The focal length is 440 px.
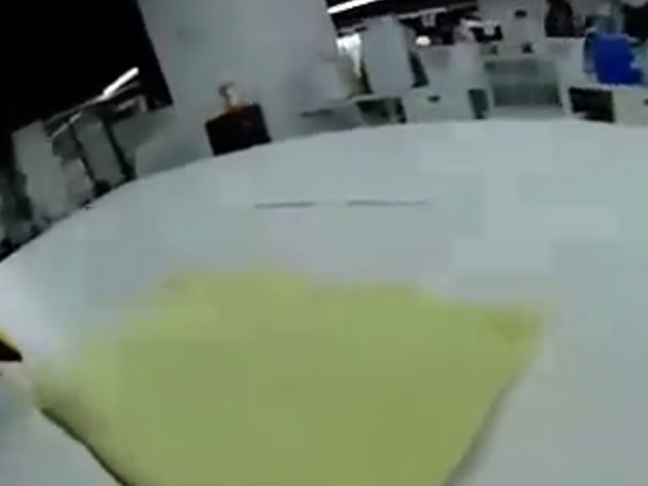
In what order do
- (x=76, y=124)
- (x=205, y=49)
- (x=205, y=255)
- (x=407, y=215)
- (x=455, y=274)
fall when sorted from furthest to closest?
(x=76, y=124) > (x=205, y=49) > (x=205, y=255) > (x=407, y=215) > (x=455, y=274)

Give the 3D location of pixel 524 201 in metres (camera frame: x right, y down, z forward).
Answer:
(0.219, -0.057, 0.457)

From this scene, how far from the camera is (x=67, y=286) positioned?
2.153 feet

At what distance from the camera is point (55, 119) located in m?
4.973

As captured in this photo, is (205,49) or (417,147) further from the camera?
(205,49)

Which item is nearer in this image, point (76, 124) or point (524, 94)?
point (524, 94)

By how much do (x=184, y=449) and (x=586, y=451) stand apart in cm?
21.5

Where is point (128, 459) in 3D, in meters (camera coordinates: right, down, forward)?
(-0.121, 0.126, 0.226)

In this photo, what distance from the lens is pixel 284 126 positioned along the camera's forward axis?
9.929 feet

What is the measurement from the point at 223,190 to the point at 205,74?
263.3 cm

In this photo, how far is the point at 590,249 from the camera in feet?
1.081

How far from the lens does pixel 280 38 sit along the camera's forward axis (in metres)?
2.973

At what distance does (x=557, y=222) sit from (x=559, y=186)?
121mm

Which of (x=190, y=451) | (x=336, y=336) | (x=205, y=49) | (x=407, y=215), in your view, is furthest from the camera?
(x=205, y=49)

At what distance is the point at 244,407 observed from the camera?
0.243m

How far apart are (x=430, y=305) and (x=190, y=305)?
231 mm

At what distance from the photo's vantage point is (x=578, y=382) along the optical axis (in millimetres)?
199

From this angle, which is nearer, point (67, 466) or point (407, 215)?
point (67, 466)

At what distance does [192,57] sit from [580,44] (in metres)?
2.621

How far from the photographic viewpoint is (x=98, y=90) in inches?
204.31

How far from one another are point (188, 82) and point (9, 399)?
3.362 meters

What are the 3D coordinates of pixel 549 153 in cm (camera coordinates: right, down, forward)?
(34.9, -16.3, 63.2)

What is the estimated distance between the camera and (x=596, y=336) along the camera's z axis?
22.9cm
